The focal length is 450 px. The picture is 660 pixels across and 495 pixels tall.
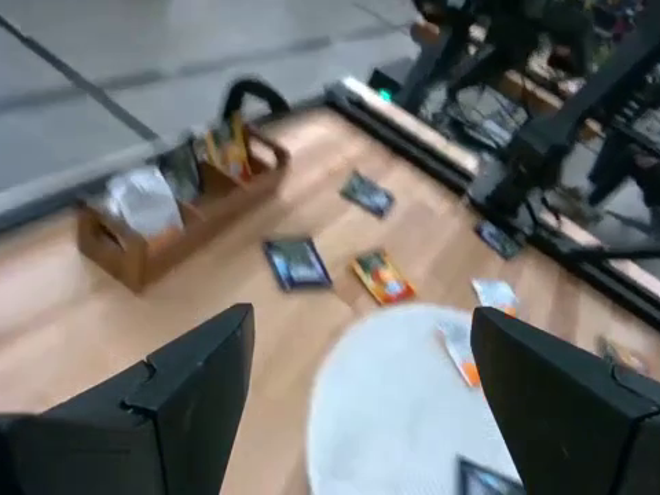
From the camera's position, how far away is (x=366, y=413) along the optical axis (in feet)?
1.33

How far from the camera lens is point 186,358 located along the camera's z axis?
74 millimetres

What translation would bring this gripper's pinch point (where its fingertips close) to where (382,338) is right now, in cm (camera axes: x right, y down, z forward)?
(4.6, 7.8, 36.7)

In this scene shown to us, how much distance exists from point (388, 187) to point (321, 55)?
276.3 centimetres

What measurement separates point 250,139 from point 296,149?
121mm

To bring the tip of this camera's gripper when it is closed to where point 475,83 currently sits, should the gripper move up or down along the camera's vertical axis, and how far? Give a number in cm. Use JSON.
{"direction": "up", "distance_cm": 17.7}

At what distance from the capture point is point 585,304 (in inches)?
26.73

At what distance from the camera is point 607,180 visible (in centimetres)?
290.0

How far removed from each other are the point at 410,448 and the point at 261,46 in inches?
118.69

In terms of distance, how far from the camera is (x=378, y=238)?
598 millimetres

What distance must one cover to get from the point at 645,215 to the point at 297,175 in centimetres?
324.0

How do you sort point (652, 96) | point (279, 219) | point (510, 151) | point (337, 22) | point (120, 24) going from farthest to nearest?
point (337, 22) → point (120, 24) → point (652, 96) → point (510, 151) → point (279, 219)

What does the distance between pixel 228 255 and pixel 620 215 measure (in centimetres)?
339.7

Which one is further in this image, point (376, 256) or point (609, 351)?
point (609, 351)

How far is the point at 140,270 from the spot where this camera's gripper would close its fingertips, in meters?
0.33

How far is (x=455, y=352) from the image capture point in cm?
49.6

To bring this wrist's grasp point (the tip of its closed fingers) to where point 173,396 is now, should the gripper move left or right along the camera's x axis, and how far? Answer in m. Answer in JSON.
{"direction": "left", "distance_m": 0.033}

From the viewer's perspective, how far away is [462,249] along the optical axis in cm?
65.8

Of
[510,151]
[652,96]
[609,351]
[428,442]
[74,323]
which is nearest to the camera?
[74,323]

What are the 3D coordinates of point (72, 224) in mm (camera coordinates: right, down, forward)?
(-250, -22, 430)

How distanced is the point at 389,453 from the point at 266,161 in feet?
1.20

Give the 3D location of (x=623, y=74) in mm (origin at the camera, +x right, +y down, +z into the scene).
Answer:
(402, -236, 603)

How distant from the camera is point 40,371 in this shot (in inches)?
12.86

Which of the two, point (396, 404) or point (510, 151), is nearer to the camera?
point (396, 404)

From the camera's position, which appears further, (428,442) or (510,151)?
(510,151)

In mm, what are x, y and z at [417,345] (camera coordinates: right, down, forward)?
(96, 108, 486)

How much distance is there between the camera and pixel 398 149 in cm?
79.2
